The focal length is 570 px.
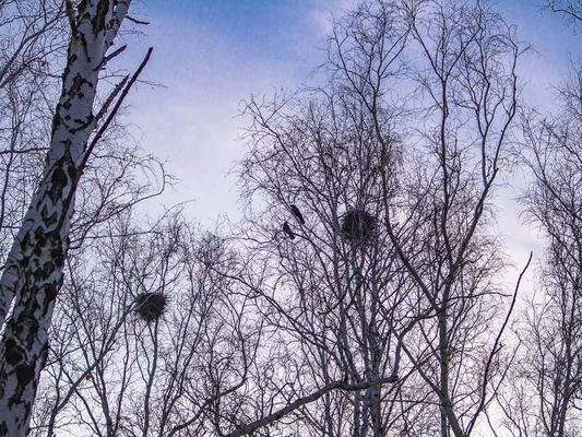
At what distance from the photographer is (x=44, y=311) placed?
215cm

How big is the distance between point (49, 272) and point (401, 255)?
2422 mm

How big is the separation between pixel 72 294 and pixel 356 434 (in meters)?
5.71

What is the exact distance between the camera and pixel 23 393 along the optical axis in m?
2.04

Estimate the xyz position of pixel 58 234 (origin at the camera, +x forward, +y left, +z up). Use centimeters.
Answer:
(225, 91, -6)

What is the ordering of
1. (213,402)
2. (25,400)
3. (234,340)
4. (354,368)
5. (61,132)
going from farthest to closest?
(234,340) → (354,368) → (213,402) → (61,132) → (25,400)

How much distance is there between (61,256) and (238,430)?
1000 millimetres

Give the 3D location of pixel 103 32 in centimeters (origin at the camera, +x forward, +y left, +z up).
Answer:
(277, 90, 90)

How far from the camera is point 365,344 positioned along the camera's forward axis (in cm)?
395

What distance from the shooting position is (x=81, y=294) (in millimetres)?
8606

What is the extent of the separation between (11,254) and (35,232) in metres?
1.27

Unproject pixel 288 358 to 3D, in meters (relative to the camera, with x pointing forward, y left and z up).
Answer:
(5.31, 0.02, -1.30)

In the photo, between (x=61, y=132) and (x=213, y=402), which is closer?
(x=61, y=132)

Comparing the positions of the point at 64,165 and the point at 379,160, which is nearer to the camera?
the point at 64,165

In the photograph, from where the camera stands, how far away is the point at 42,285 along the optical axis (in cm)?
216

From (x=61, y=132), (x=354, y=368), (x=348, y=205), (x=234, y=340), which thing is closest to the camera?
(x=61, y=132)

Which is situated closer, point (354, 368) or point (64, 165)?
point (64, 165)

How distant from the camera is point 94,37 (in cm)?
271

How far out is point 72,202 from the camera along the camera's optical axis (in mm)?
2388

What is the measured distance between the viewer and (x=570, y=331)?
28.9 feet

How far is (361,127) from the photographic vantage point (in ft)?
17.5

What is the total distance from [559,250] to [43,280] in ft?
28.4

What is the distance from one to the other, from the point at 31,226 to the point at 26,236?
0.04 m
